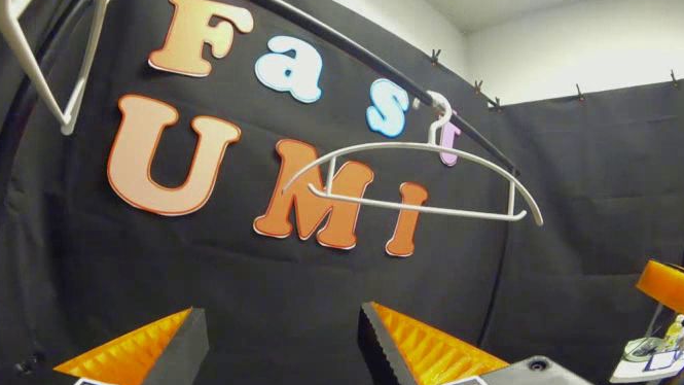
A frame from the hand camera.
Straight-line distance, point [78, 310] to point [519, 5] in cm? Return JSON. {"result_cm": 340.9}
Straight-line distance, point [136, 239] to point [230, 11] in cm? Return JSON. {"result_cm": 84.2}
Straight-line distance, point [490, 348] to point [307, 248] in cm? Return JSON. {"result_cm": 102.8}
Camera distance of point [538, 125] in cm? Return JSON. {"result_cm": 139.0}
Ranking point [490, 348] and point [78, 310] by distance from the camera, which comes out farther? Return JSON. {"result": "point [490, 348]"}
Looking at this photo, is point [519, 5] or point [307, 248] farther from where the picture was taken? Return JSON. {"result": "point [519, 5]"}
